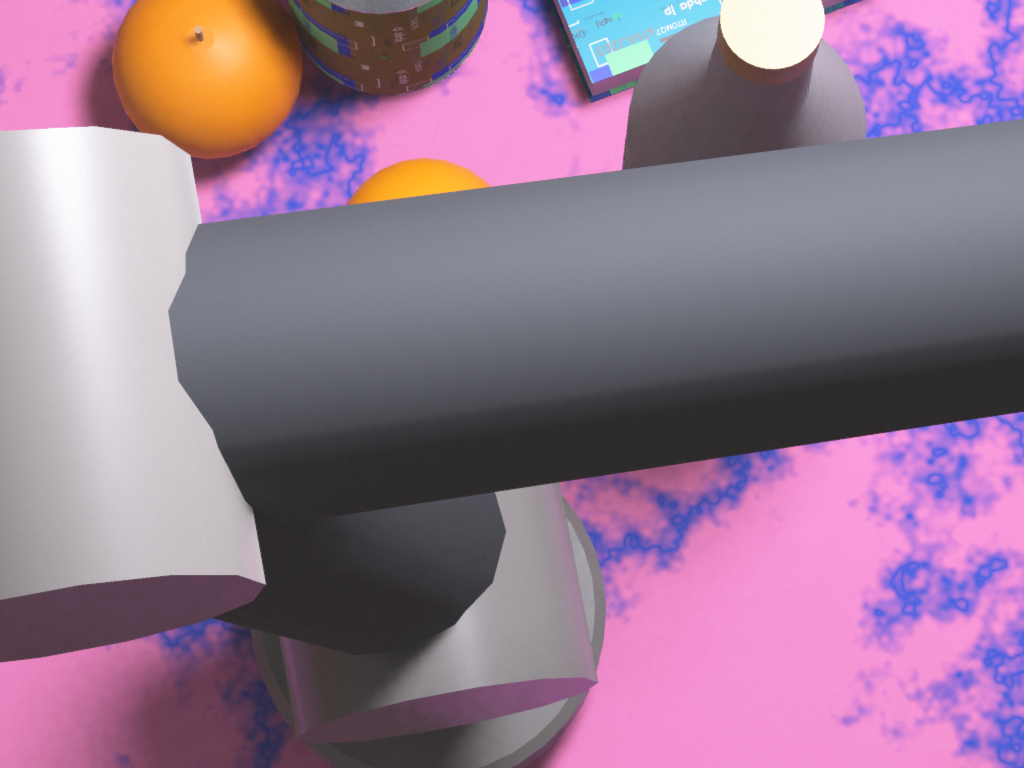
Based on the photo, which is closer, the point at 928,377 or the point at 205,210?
the point at 928,377

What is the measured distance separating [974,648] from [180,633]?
0.937 ft

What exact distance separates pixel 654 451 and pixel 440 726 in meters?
0.334

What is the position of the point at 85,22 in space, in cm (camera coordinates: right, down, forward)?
(-15.9, -13.5, 136.9)

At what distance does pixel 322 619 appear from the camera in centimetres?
102.1

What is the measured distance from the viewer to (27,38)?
1367 mm

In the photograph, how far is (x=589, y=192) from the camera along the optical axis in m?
0.871

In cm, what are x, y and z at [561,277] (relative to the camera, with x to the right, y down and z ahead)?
(1.1, -2.5, 85.1)

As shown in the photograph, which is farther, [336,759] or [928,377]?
[336,759]

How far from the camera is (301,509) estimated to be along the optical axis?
0.853 metres

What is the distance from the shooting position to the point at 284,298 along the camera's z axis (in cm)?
83.4

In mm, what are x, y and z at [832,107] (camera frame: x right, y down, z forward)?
(99, -86, 1137)

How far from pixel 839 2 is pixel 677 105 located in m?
0.250

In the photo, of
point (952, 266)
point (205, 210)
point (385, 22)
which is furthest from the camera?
point (205, 210)

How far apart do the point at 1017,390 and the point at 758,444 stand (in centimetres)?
6.6

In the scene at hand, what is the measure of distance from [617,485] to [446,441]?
0.489m

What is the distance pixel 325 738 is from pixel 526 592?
90 mm

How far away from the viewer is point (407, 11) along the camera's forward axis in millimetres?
1262

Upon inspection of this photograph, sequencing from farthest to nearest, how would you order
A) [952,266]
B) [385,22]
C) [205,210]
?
1. [205,210]
2. [385,22]
3. [952,266]

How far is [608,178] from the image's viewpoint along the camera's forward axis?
87.9 centimetres

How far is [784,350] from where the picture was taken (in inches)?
34.09

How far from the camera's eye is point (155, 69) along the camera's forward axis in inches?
51.32

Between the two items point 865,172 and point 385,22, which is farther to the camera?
point 385,22
